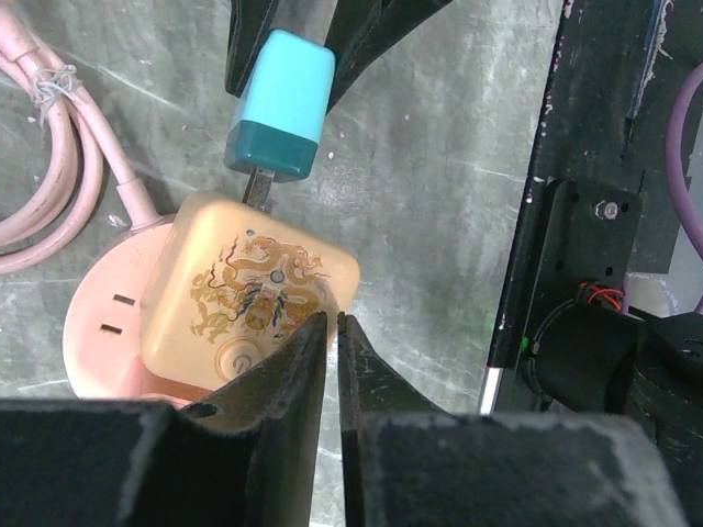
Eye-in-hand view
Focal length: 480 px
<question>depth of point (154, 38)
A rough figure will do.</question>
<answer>The camera is 0.20m from point (154, 38).</answer>
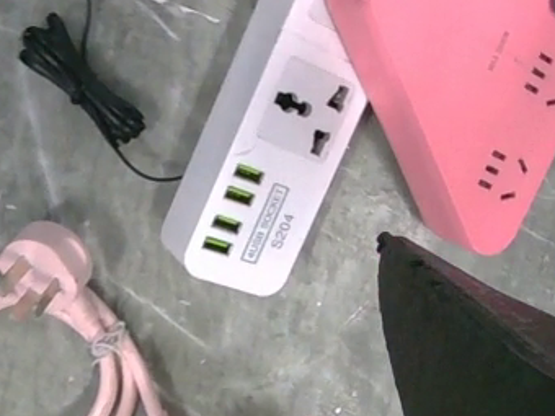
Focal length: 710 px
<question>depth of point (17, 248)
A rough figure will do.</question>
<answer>The camera is 0.28m from point (17, 248).</answer>
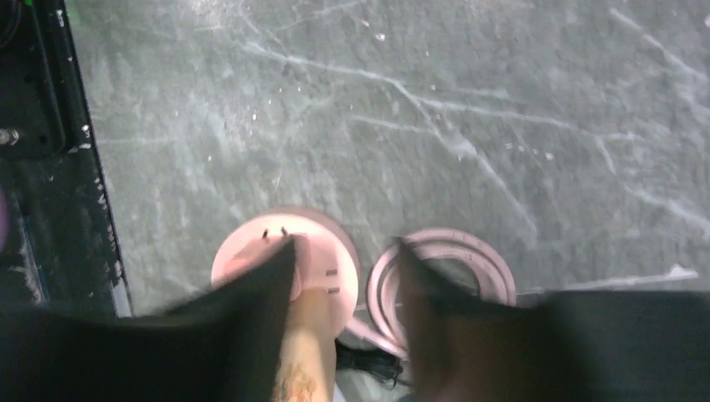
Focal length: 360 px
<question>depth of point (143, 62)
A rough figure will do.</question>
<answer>The camera is 0.25m from point (143, 62).</answer>
